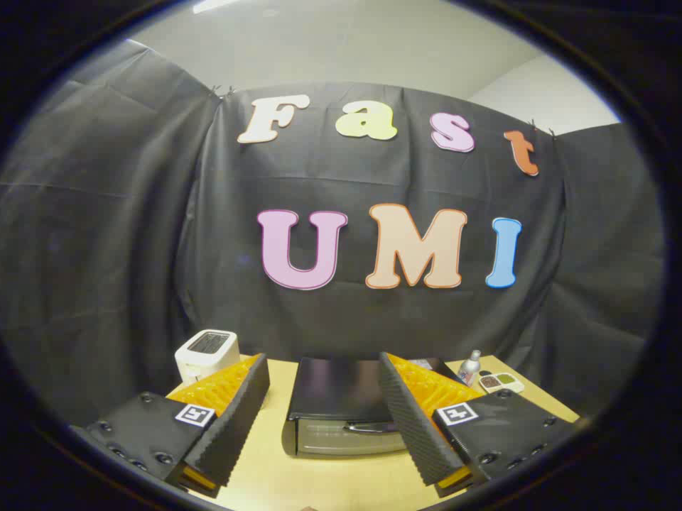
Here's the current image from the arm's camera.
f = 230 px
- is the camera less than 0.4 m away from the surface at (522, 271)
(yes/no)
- No.
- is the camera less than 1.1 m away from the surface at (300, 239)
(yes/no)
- Yes.
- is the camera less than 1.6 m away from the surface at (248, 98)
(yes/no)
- Yes.
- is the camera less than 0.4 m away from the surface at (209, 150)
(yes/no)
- No.
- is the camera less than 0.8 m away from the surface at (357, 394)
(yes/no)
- Yes.
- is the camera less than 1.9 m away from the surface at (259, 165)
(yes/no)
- Yes.
